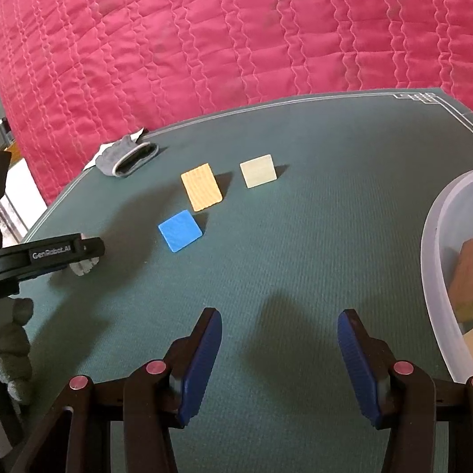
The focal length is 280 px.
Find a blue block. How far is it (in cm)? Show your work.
Position in the image: (179, 231)
Edges: (165, 239), (195, 221)
Size in the image = sqrt((195 - 165)^2 + (239 - 221)^2) = 35 px
Real size: about 2.9 cm
Distance from the camera = focal length * real size / size in the image = 280 * 2.9 / 35 = 23.2 cm
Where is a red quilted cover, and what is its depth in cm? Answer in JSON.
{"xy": [110, 38], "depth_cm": 39.3}
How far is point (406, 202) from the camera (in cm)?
20.0
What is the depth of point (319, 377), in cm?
12.3
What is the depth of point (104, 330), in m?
0.169
